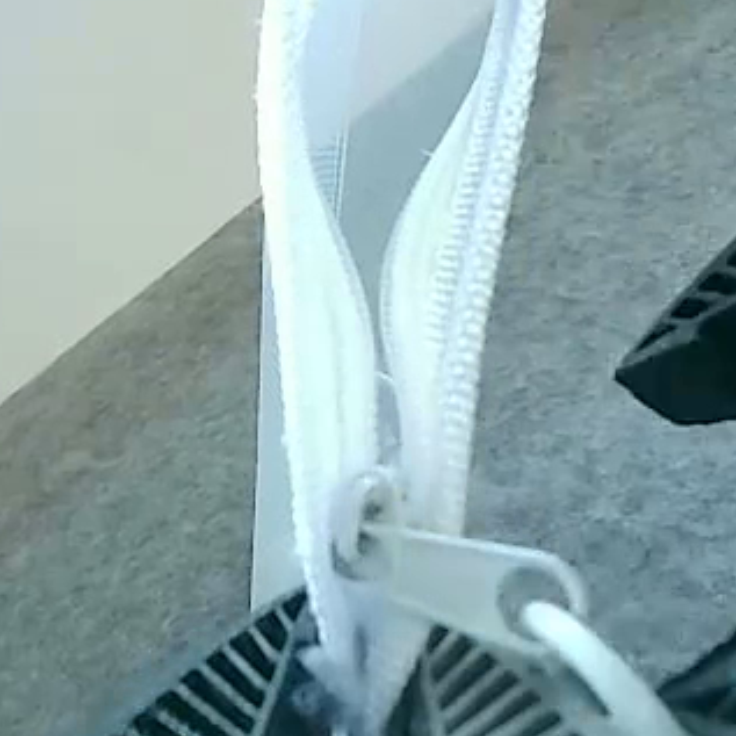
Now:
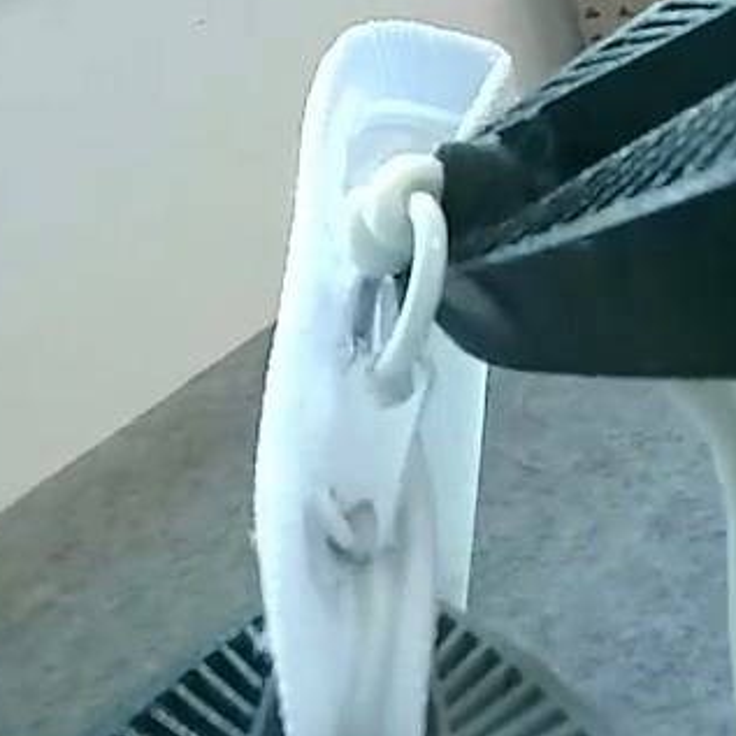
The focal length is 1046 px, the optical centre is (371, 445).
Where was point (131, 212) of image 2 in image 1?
[132, 57]
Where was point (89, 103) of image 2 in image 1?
out of view
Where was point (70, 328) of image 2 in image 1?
[80, 188]
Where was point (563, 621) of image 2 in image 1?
[611, 453]
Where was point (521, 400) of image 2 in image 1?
[558, 230]
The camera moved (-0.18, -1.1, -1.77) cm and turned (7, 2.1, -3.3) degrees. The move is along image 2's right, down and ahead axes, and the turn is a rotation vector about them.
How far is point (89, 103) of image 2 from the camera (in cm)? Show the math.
In image 1: out of view, so can't triangulate
Depth by eye ≈ 51.0 cm
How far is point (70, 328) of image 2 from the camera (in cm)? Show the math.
In image 1: (80, 188)
Lens distortion: small
Without the rotation = (80, 188) rotated by (-7, -2.1, 3.3) degrees = (57, 301)
Shift in y = 301 - 328 = -27 px
Pixels from centre = 301 - 445 = -144 px
Depth = (focal length · move down - pixels from centre · move ahead) / shift = (1046 · (-1.1) - (-144) · (-1.77)) / (-27) = (-1150.6 - 254.88) / (-27) = -1405.48 / (-27) = 52.1 cm
